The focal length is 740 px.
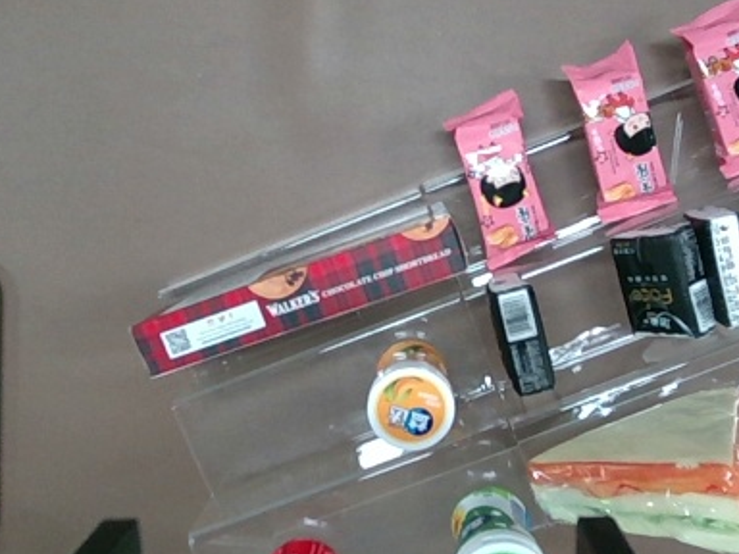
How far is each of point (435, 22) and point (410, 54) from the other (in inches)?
1.29

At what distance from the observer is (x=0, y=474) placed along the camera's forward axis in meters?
0.672

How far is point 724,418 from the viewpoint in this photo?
1.392ft

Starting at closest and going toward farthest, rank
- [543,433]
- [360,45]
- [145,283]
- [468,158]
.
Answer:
[543,433], [468,158], [360,45], [145,283]

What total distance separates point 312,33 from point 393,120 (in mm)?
96

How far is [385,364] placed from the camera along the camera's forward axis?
1.672 ft

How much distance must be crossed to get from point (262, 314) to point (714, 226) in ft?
1.008

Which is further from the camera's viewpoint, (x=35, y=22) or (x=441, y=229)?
(x=35, y=22)

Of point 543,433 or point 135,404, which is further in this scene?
point 135,404

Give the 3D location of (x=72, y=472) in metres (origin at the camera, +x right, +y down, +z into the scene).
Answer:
(-0.261, 0.172, 0.668)

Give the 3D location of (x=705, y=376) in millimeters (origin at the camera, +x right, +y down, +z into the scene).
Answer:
(286, 85, 616)

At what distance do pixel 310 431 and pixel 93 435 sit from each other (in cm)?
19.4

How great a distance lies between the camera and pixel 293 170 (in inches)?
24.39

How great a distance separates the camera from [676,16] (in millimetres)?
581

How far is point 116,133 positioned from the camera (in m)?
0.626

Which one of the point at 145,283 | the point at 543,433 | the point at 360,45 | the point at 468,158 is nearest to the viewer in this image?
the point at 543,433

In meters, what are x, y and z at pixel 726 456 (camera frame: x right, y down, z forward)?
(0.189, 0.095, 0.382)

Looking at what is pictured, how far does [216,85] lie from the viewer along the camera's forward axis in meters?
0.615

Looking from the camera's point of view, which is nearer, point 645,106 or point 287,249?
point 645,106

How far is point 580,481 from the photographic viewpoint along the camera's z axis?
1.455 feet

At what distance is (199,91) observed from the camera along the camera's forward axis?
617mm

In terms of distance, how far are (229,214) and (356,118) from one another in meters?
0.133
